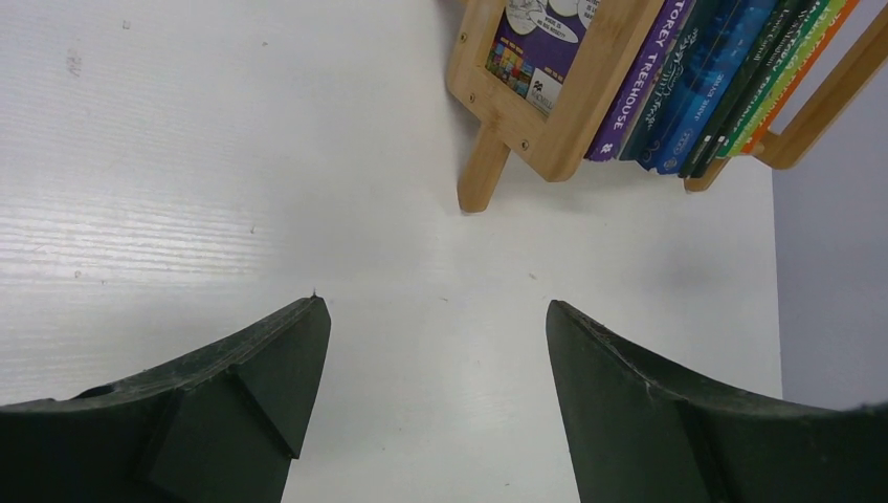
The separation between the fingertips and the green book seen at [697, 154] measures 10.0 inches.
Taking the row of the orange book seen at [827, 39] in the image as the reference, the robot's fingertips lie below it.
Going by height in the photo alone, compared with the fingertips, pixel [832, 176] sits higher.
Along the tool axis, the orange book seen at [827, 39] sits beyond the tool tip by 9.7 inches.
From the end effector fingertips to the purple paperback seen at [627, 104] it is 7.7 inches.
